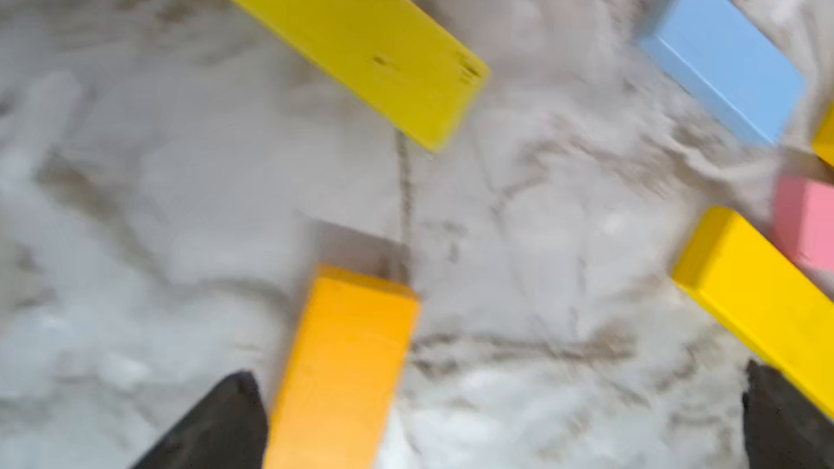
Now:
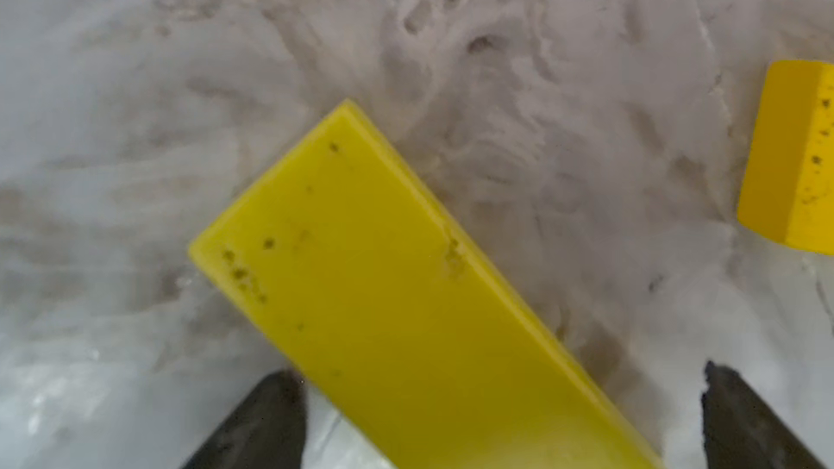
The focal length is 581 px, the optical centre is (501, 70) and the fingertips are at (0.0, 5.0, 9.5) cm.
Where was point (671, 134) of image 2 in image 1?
out of view
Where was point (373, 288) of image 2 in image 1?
out of view
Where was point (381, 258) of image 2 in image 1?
out of view
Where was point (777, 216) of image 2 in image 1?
out of view
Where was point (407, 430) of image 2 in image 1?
[302, 23]
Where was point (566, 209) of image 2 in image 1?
out of view
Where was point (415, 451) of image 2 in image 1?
[308, 34]
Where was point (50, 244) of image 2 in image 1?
out of view
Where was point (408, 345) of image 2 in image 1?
out of view
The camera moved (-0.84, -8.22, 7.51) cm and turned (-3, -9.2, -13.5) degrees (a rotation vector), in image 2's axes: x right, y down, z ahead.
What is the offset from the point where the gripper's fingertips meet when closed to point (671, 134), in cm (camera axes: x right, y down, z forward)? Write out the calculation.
In image 1: out of view, so can't triangulate
Estimated depth ≈ 11.2 cm
Right of the camera = (x - centre x) * depth / focal length = (671 - 501) * 11.2 / 581 = 3.3 cm
Down from the camera = (y - centre y) * depth / focal length = (134 - 70) * 11.2 / 581 = 1.2 cm
From the fingertips = (right, down, depth) - fingertips = (3.3, 1.2, 11.2) - (0.0, 5.0, 9.5) = (3.3, -3.8, 1.7) cm
If I closed now, would that point be between the fingertips? no
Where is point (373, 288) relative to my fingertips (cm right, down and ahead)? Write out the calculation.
In image 1: out of view, so can't triangulate
Estimated depth ≈ 8.9 cm
Right of the camera ≈ -2.0 cm
Down from the camera ≈ 3.1 cm
From the fingertips = (right, down, depth) - fingertips = (-2.0, 3.1, 8.9) - (0.0, 5.0, 9.5) = (-2.0, -1.9, -0.6) cm
If I closed now, would that point be between the fingertips? no
